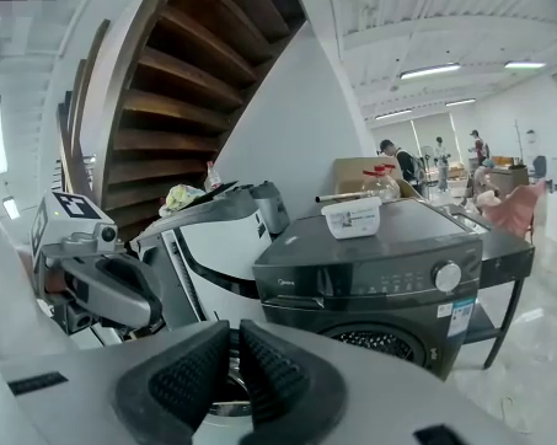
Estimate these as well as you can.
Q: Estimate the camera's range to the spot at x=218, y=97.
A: The camera is 1.35 meters from the spot at x=218, y=97.
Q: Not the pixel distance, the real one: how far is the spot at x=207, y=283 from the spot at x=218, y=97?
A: Just about 1.48 meters.
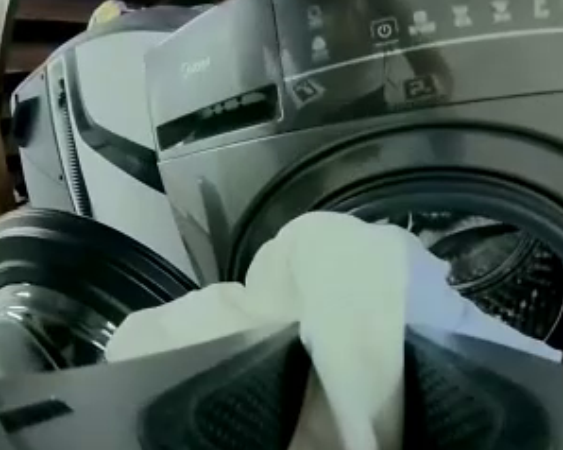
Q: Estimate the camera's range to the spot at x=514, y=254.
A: The camera is 0.55 meters from the spot at x=514, y=254.
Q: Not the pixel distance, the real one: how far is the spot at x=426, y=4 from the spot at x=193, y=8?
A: Just about 0.66 meters.
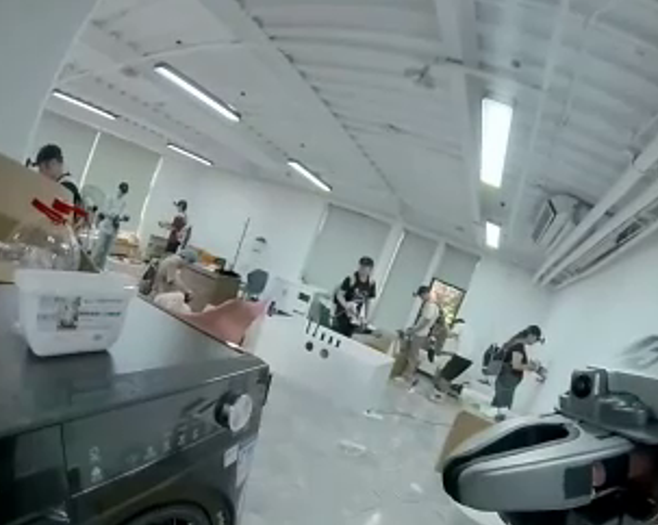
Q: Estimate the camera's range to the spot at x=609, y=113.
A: The camera is 1.57 meters from the spot at x=609, y=113.
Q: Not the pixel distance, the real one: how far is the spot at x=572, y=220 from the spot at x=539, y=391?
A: Just about 1.93 meters.
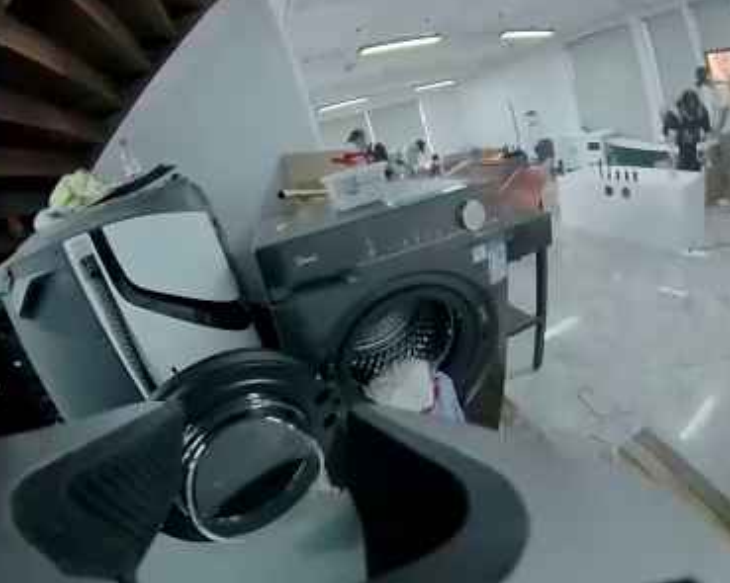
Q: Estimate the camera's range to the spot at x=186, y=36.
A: The camera is 1.25 meters from the spot at x=186, y=36.
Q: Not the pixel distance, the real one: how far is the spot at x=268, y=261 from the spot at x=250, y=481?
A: Just about 0.46 meters.
